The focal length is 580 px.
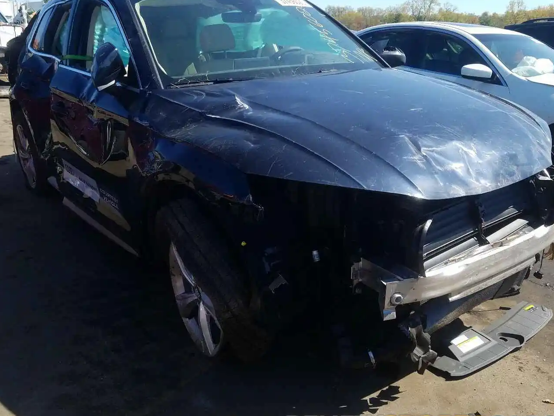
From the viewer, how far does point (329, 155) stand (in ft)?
7.66

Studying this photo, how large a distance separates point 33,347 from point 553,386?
8.91ft

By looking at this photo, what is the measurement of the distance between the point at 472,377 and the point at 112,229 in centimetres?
229

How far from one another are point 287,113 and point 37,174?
367cm

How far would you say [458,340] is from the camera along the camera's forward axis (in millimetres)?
2816

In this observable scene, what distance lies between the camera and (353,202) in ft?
7.85

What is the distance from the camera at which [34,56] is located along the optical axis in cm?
502

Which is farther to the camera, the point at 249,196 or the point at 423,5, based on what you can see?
the point at 423,5

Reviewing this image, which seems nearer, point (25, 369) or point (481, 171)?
point (481, 171)

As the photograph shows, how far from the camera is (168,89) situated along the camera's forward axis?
3095mm

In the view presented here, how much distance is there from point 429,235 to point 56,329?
2210 mm

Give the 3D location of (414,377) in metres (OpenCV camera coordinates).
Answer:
(0.69, 0.85, 2.95)

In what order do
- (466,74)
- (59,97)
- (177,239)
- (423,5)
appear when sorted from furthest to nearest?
(423,5) > (466,74) > (59,97) > (177,239)

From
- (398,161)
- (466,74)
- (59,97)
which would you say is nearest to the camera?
(398,161)

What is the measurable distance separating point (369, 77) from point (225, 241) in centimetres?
143

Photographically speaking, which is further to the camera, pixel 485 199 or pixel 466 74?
pixel 466 74

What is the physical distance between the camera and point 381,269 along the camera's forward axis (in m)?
2.29

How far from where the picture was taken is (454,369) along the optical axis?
2626mm

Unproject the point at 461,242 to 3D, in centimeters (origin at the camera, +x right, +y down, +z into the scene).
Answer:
(82, 15, 258)

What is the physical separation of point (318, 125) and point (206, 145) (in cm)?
50

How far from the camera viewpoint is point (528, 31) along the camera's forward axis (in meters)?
8.29

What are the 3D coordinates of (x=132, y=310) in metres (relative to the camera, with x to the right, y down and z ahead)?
(-0.88, 0.63, 3.63)

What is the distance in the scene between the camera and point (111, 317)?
354 centimetres
